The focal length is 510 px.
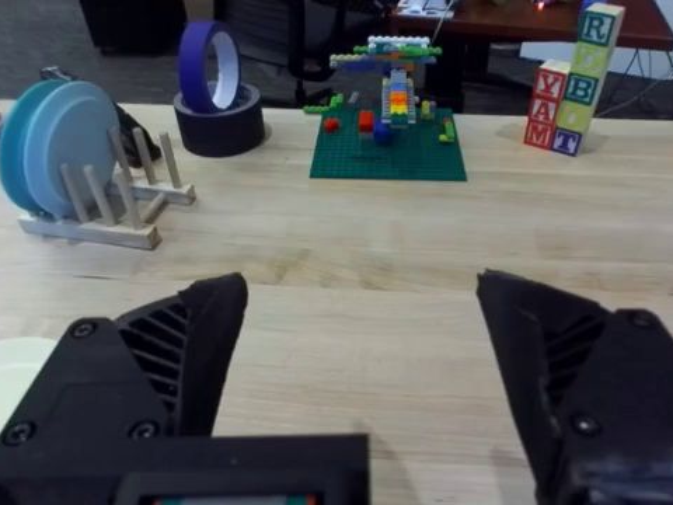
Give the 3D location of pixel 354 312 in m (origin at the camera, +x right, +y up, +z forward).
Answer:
(0.013, -0.045, 0.384)

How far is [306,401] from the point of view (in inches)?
12.91

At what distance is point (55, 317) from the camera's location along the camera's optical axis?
0.390 metres

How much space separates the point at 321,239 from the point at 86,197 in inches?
8.15

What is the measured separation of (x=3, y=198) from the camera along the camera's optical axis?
511mm

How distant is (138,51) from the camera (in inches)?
127.35

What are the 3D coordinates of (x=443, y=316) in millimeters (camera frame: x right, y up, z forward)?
(80, -47, 379)

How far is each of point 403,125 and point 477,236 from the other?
12.6 cm

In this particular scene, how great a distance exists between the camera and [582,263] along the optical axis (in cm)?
41.9

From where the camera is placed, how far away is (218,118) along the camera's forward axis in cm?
53.0

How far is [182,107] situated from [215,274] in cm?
21.8

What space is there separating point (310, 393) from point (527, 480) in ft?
0.452

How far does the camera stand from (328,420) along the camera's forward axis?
31.8 cm

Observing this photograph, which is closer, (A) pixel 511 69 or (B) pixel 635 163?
(B) pixel 635 163

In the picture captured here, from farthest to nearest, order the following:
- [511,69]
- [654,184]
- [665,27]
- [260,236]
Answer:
[511,69] → [665,27] → [654,184] → [260,236]

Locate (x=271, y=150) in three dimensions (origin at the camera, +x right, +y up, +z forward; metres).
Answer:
(-0.072, 0.113, 0.571)

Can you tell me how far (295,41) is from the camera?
5.898 ft

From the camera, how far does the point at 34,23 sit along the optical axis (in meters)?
3.742

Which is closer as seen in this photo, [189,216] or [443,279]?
[443,279]

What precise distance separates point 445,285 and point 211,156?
0.993 ft

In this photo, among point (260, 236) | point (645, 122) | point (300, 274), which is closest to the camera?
point (300, 274)

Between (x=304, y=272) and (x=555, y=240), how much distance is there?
0.722 ft

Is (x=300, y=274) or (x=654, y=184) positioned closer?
(x=300, y=274)
